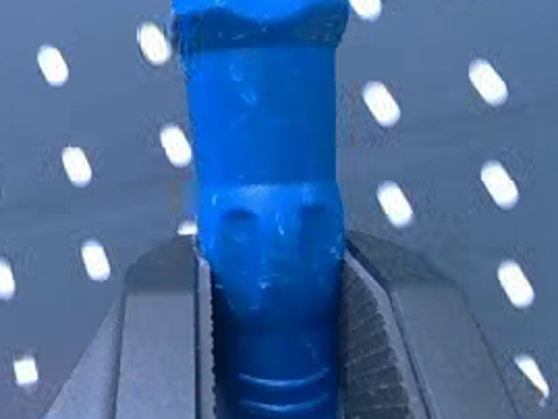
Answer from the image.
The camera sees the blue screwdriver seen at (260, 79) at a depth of 3 inches.
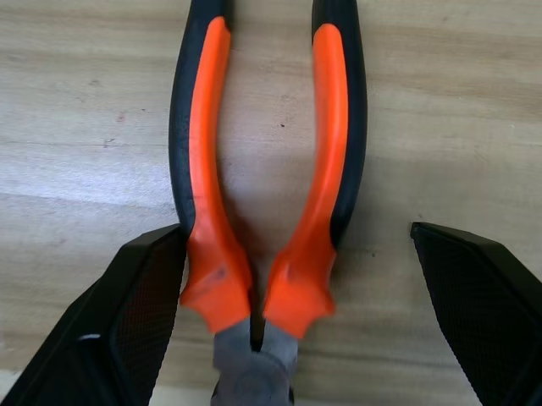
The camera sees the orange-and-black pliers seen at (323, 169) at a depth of 4 inches.
